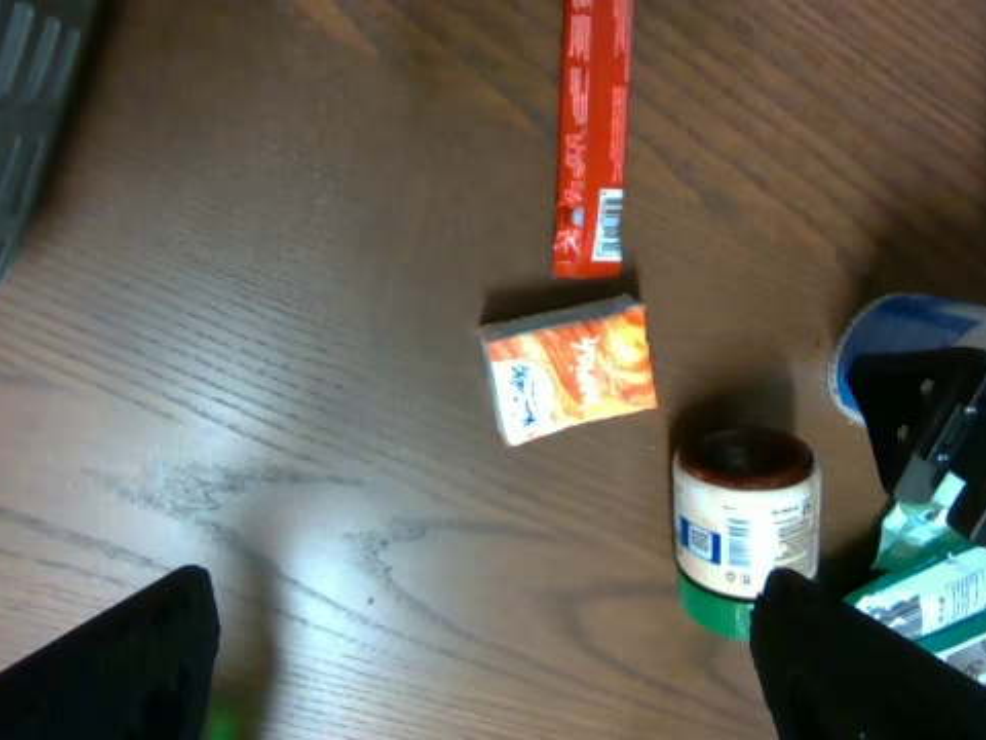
If the red stick pack located at (586,243) had to go to where the green lid located at (724,613) is, what would the move be in the camera's left/right, up/down and forward/back directions? In inches, please.
2.7 inches to the right, 6.8 inches down, 0.6 inches forward.
For a robot that picked up the green lid located at (724,613), which way would it carry it to reach the orange packet located at (567,358), left or right in the frame?
Left.
Is the width of the orange packet located at (567,358) larger than 3.3 inches?
Nope.
In image coordinates, must the green lid located at (724,613) move up or down to reach the orange packet located at (567,358)?
Up.
